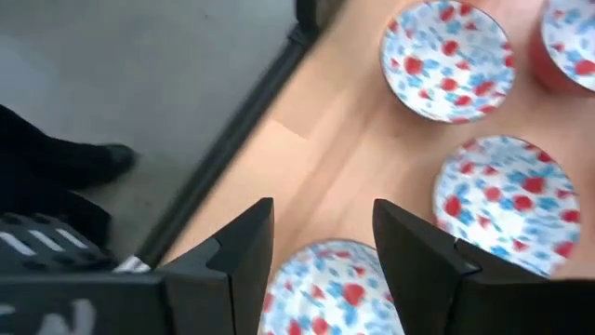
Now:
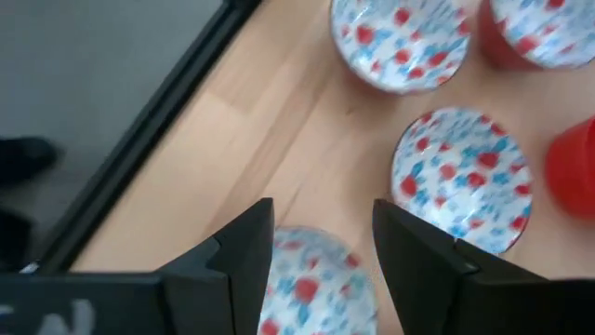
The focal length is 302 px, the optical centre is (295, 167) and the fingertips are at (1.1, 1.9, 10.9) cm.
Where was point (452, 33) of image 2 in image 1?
[498, 64]
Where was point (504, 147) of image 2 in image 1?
[551, 174]
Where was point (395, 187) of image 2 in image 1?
[438, 206]
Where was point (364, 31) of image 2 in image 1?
[413, 63]
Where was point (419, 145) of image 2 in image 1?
[463, 169]
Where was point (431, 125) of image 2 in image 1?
[475, 151]
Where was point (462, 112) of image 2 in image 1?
[507, 139]
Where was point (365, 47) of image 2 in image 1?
[413, 78]
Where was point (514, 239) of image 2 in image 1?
[561, 263]
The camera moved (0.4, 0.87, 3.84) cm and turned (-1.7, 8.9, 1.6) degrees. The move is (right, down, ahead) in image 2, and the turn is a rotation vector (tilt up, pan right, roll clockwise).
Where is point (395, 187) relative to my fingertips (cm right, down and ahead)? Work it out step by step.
Match in image 1: (438, 206)
Lens distortion: small, but the parallax is too slight for a reliable depth
Depth: about 24.5 cm
Right of the camera = (x - centre x) * depth / focal length = (395 - 295) * 24.5 / 302 = 8.1 cm
Down from the camera = (y - centre y) * depth / focal length = (187 - 167) * 24.5 / 302 = 1.6 cm
Offset = (right, down, depth) - fingertips = (8.1, 1.6, 24.5) - (1.1, 1.9, 10.9) = (7.0, -0.3, 13.6) cm
Between the fingers? no
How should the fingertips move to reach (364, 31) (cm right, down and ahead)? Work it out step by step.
Match in image 1: (413, 63)
Lens distortion: small
Without the rotation = (413, 63) rotated by (1.7, -8.9, -1.6) degrees = (360, 55)
Shift in y = 55 - 31 = 24 px
Pixels from centre = 55 - 167 = -112 px
Depth = (focal length * move down - pixels from centre * move ahead) / shift = (302 * 0.87 - (-112) * 3.84) / 24 = (262.74 - (-430.08)) / 24 = 692.82 / 24 = 28.9 cm
Right of the camera = (x - centre x) * depth / focal length = (364 - 295) * 28.9 / 302 = 6.6 cm
Down from the camera = (y - centre y) * depth / focal length = (31 - 167) * 28.9 / 302 = -13.0 cm
Offset = (right, down, depth) - fingertips = (6.6, -13.0, 28.9) - (1.1, 1.9, 10.9) = (5.5, -14.9, 18.0) cm
Between the fingers? no
